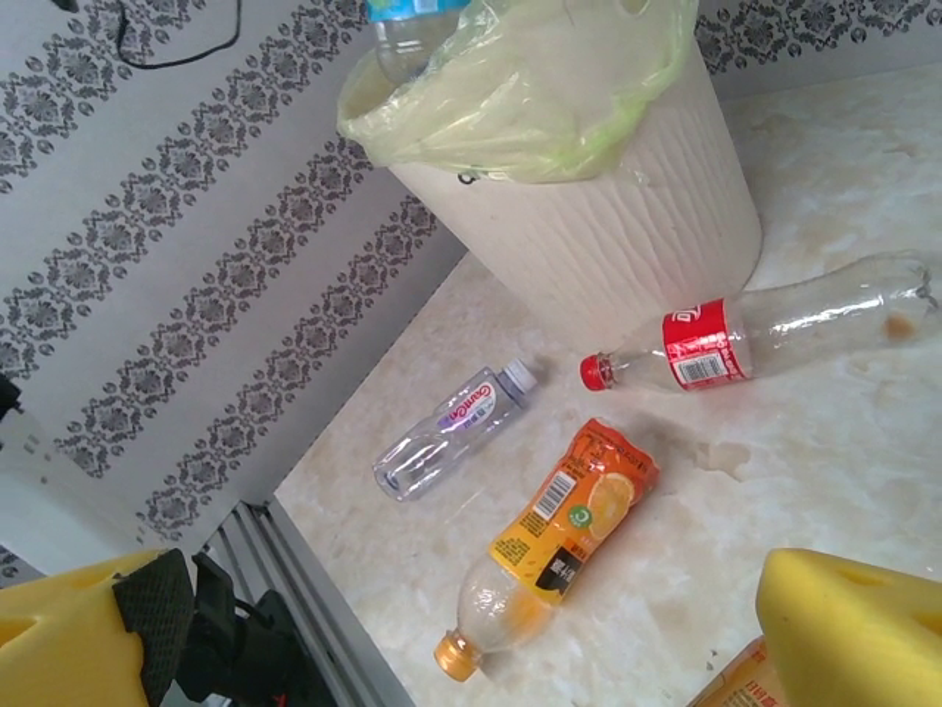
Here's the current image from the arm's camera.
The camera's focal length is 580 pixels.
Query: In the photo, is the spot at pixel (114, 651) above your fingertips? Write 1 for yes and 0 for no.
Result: 0
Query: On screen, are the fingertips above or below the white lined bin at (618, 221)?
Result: below
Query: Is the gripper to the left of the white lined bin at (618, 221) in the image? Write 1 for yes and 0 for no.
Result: 1
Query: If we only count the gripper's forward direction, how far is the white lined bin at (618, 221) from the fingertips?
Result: 34.7 centimetres
